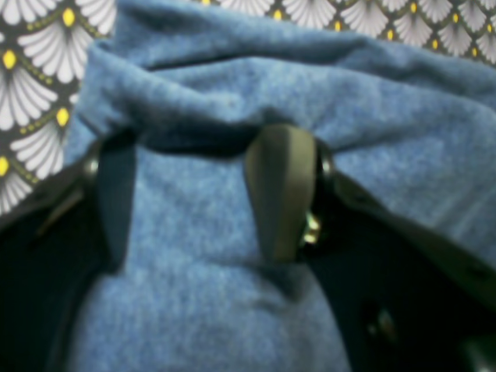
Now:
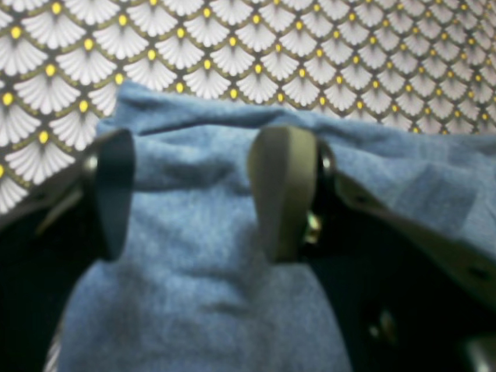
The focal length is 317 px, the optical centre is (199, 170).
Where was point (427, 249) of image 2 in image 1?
on the gripper
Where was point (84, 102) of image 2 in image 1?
[70, 14]
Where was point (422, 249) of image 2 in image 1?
on the gripper
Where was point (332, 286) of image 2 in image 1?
on the gripper
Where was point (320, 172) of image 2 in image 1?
on the gripper
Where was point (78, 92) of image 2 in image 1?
out of view
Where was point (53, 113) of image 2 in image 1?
[23, 27]
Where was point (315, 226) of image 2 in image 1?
on the gripper
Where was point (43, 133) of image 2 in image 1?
[9, 57]
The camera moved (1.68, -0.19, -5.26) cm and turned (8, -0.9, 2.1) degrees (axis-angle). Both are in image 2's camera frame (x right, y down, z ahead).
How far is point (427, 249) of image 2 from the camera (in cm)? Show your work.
Match in image 1: it moves with the camera, so can't triangulate
Depth ≈ 6.0 cm
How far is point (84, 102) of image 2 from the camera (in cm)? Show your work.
Match in image 1: (70, 14)
Lens distortion: small
With the camera's turn undone = (70, 14) rotated by (-8, 0.9, -2.1) degrees = (78, 71)
Shift in y = 71 - 102 = -31 px
Pixels from centre = 71 - 170 = -99 px
Depth = (focal length × move down - pixels from centre × move ahead) / shift = (317 × (-0.19) - (-99) × (-5.26)) / (-31) = (-60.23 - 520.74) / (-31) = -580.97 / (-31) = 18.7 cm
